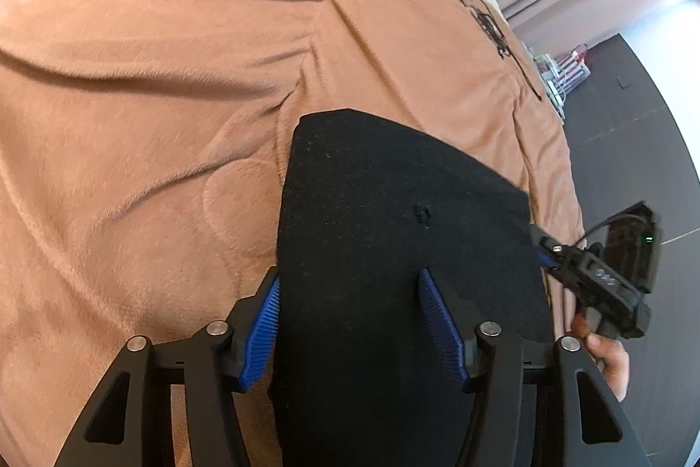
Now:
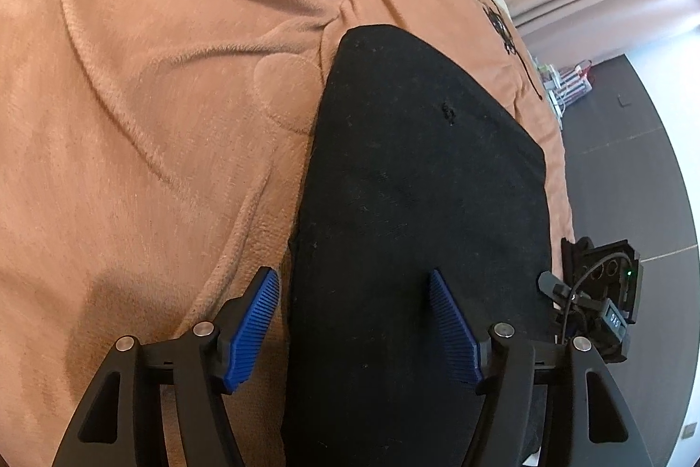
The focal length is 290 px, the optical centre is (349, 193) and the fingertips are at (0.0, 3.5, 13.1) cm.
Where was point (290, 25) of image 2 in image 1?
[238, 120]
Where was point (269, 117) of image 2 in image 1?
[227, 250]
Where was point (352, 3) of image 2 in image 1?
[315, 58]
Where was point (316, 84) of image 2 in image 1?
[275, 190]
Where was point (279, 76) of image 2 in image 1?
[231, 197]
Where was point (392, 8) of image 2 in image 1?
[365, 47]
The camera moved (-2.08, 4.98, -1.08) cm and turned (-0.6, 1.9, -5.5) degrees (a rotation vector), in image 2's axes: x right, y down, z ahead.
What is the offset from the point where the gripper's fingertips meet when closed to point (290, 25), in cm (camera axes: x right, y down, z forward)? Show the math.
Match in image 1: (238, 120)
Lens distortion: too large to triangulate
Depth by eye: about 13.6 cm
Right of the camera: about -3.2 cm
Down from the camera: about -9.1 cm
From the fingertips = (right, down, depth) - fingertips = (-3.2, -9.1, 13.6) - (0.0, 3.5, 13.1) = (-3.2, -12.6, 0.5) cm
Between the fingers? no
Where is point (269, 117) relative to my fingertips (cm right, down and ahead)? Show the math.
Match in image 1: (227, 250)
Lens distortion: small
With the camera's turn undone = (227, 250) rotated by (0.6, -1.9, 5.5) degrees = (211, 235)
Disparity in y = 235 - 117 = 118 px
Pixels from centre = 235 - 193 = 42 px
Depth = (focal length * move down - pixels from centre * move ahead) / disparity = (290 * 4.98 - 42 * (-1.08)) / 118 = (1444.2 - (-45.36)) / 118 = 1489.56 / 118 = 12.6 cm
Right of the camera: about -3.7 cm
Down from the camera: about -3.5 cm
From the fingertips = (right, down, depth) - fingertips = (-3.7, -3.5, 12.6) - (0.0, 3.5, 13.1) = (-3.7, -7.0, -0.5) cm
Between the fingers? no
